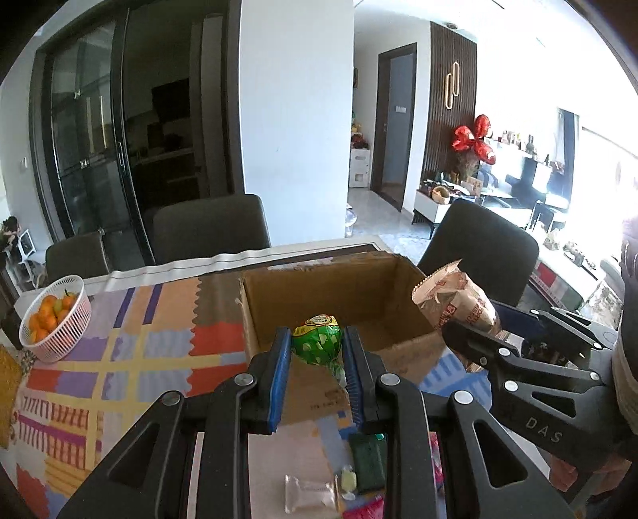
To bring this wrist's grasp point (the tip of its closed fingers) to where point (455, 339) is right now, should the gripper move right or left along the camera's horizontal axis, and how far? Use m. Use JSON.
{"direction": "right", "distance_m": 0.086}

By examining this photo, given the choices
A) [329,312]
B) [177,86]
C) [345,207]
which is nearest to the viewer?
[329,312]

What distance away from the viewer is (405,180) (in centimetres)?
256.1

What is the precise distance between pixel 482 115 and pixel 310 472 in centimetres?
309.1

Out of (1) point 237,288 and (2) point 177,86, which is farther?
(2) point 177,86

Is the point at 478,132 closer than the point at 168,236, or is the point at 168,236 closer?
the point at 168,236

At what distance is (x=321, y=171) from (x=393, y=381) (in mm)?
1379

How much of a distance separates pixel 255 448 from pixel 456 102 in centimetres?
291.5

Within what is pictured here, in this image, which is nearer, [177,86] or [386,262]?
[386,262]

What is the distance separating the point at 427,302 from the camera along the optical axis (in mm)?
140

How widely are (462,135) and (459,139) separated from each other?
57 millimetres

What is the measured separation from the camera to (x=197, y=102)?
108.0 centimetres

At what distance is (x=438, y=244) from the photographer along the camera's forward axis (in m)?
0.784

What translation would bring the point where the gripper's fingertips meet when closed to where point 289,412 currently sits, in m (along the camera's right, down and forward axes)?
(-0.030, 0.130, 0.121)

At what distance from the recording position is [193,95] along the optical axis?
105.2 centimetres

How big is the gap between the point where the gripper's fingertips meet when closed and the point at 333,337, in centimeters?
1.6

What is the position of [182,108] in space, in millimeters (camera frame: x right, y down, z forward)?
(-1767, -2157, 2354)

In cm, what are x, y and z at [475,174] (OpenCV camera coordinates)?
(180.8, -110.0, 220.0)

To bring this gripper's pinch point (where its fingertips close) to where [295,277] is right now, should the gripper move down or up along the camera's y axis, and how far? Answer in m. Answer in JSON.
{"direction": "up", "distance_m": 0.027}

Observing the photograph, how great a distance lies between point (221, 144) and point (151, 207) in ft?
7.772

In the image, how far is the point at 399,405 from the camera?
0.206 feet

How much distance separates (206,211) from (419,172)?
230.1 cm

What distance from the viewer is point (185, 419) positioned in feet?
0.202

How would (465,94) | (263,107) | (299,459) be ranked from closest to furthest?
(299,459) < (263,107) < (465,94)

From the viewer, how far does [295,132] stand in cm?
114.5

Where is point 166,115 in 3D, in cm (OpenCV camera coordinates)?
(-202.5, -211.6, 235.7)

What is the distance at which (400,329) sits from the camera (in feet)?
1.245
